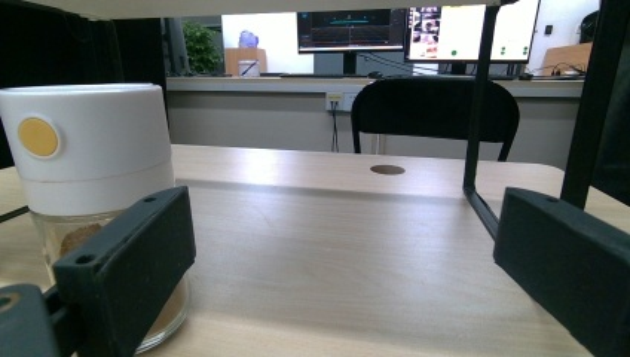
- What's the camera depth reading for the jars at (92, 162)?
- approx. 12.4 centimetres
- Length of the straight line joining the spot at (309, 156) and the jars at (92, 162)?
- approx. 42.7 centimetres
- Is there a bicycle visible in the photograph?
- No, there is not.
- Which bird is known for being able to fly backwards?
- The hummingbird is known for being able to fly backwards.
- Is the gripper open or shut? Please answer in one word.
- Open
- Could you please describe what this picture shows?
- The picture shows a pale wooden table seen between two dark gripper fingers, with a white-lidded clear jar on the left, black uprights on the right, and a black chair and monitors in the background.
